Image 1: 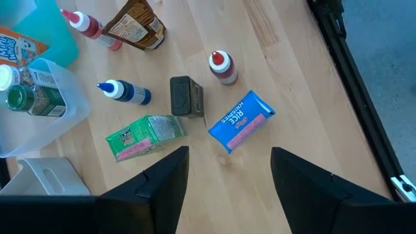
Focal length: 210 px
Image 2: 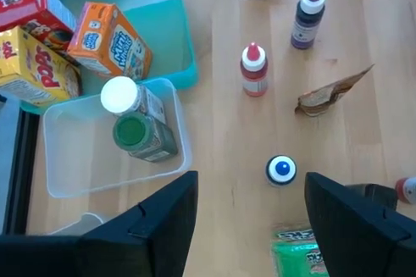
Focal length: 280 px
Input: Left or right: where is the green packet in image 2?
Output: right
